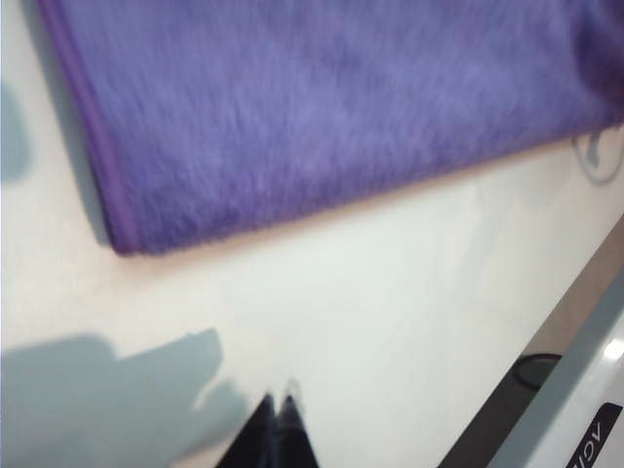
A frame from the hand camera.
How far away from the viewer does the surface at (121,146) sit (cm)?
Roughly 9.9 cm.
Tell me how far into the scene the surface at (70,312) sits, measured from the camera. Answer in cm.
Roughly 11.1 cm.
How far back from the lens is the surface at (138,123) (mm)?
Roughly 102 mm.
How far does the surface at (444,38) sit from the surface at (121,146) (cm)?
Roughly 13.4 cm.
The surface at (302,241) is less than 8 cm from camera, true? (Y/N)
N.
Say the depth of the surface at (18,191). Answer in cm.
Roughly 10.2 cm.
